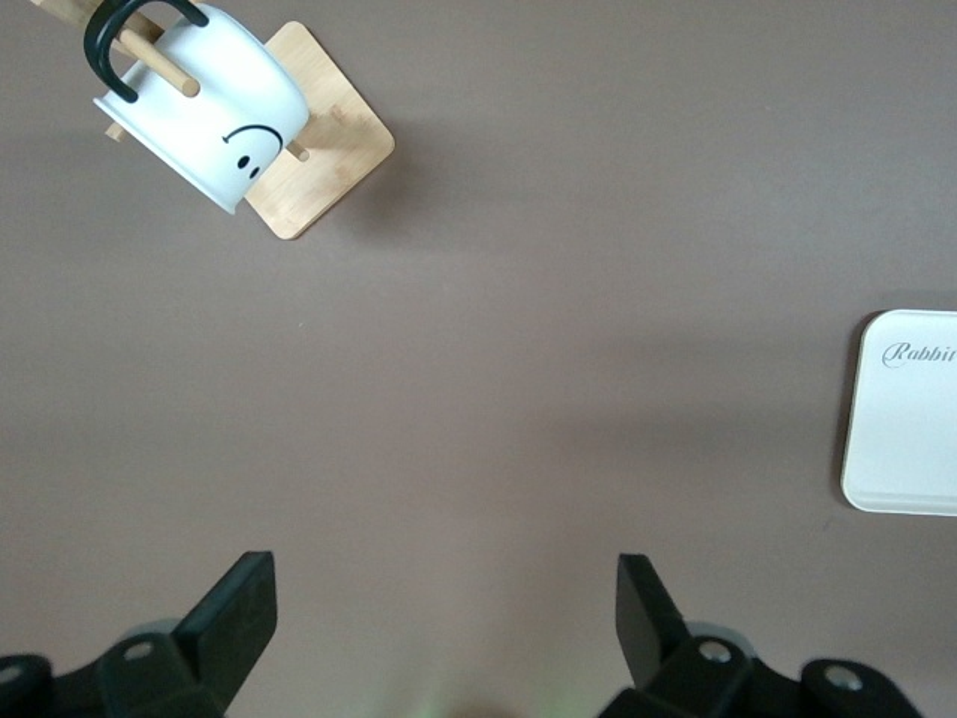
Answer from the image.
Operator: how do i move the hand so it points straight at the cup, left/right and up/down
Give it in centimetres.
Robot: 14.1 centimeters left; 17.9 centimeters up
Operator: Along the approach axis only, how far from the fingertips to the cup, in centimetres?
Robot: about 18.3 centimeters
